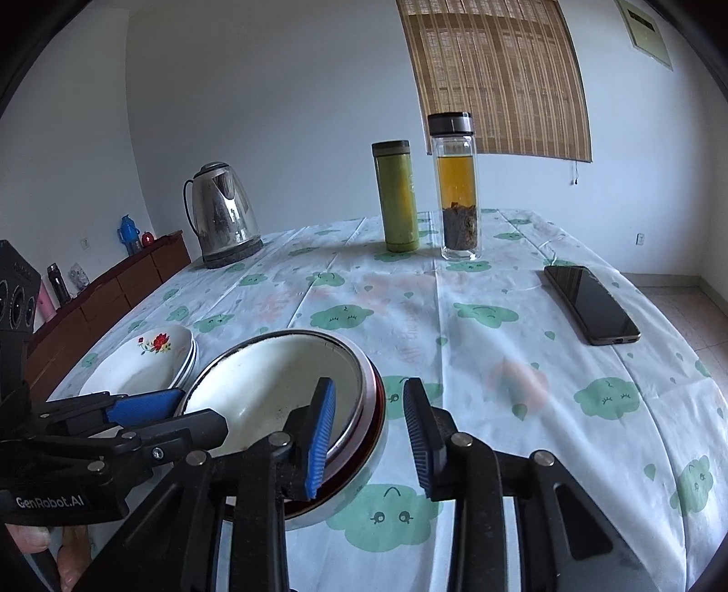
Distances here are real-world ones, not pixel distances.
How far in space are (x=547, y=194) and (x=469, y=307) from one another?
174.3 centimetres

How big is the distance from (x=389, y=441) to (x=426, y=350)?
9.6 centimetres

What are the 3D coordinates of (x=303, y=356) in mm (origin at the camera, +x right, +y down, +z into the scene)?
(-38, 26, 165)

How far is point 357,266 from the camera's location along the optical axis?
0.42 metres

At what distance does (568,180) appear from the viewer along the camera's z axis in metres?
1.32

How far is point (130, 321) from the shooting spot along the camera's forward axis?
0.42m

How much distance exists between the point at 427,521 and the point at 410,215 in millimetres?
413

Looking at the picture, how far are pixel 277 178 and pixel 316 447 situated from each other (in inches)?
76.83

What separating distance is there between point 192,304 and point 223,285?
0.07 metres

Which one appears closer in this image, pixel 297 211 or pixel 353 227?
pixel 353 227

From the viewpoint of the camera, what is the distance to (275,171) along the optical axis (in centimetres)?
164.7

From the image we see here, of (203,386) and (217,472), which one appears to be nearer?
(217,472)

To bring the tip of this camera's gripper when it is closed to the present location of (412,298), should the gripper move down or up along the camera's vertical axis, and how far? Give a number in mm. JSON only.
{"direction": "up", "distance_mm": 54}

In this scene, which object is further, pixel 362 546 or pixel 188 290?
pixel 188 290

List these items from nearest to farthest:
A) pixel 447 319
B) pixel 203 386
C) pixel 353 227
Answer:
pixel 203 386 < pixel 447 319 < pixel 353 227

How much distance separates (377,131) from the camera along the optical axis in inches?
56.30

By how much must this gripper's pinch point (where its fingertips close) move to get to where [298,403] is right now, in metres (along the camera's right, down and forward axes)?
(-0.043, 0.019, 0.033)

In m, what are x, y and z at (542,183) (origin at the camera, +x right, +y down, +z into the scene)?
(1.130, -0.837, 1.397)

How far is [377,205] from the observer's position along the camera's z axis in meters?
1.68

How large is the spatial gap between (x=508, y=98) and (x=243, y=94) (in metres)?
1.73

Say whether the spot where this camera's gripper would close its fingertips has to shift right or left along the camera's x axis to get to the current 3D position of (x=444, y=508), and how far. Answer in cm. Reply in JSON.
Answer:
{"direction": "right", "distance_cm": 4.2}

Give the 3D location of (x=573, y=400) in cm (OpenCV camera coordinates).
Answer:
(15.5, 6.5, 15.9)

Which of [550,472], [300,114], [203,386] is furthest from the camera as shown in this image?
[300,114]

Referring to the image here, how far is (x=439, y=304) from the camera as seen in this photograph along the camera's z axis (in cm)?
29.2

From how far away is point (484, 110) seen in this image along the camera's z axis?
49.60 inches

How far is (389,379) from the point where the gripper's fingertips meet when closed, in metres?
0.09

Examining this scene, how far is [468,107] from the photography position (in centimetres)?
127.5
